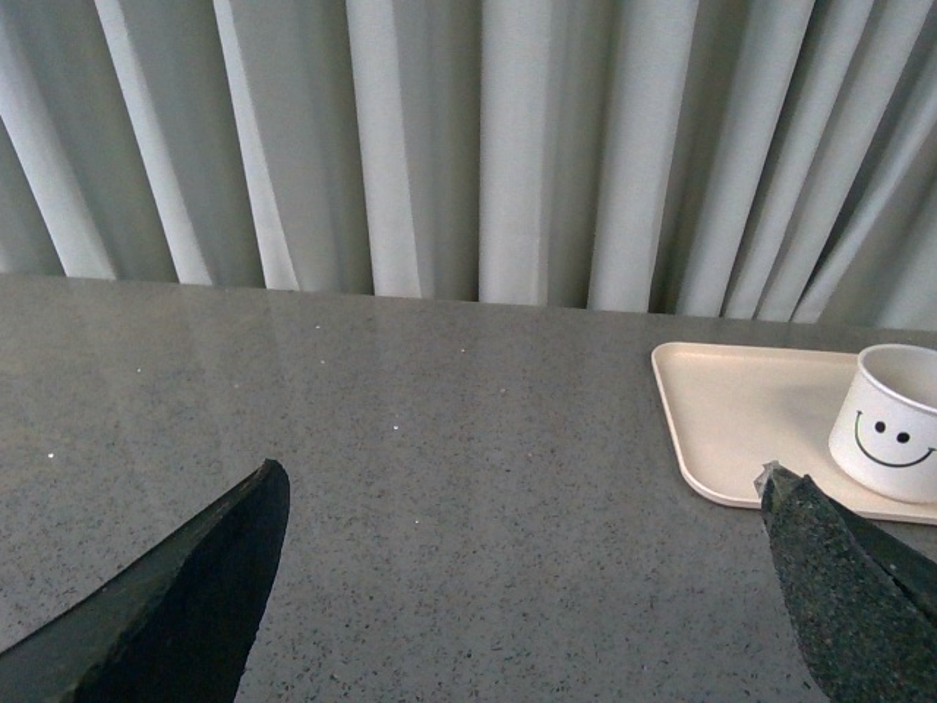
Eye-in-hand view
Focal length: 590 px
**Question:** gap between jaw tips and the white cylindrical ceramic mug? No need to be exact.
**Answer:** My estimate: 0.43 m.

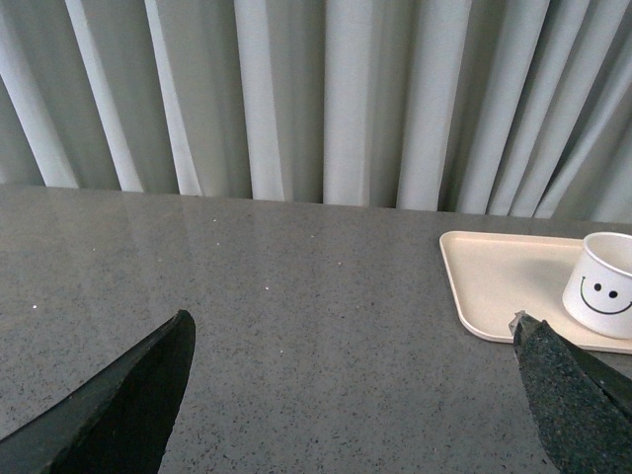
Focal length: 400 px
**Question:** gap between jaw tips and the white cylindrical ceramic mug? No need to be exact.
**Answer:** My estimate: 0.43 m.

